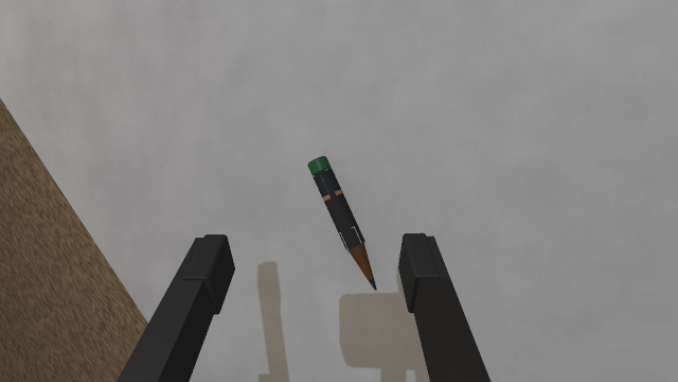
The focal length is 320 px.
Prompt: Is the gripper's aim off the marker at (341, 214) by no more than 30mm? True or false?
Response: True

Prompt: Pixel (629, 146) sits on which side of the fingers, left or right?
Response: Right

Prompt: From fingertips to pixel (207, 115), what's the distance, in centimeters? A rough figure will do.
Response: About 14cm

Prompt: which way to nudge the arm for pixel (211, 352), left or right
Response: Left

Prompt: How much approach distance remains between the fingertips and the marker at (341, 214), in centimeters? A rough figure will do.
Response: About 4cm

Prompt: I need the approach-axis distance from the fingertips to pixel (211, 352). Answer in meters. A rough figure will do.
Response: About 0.03m

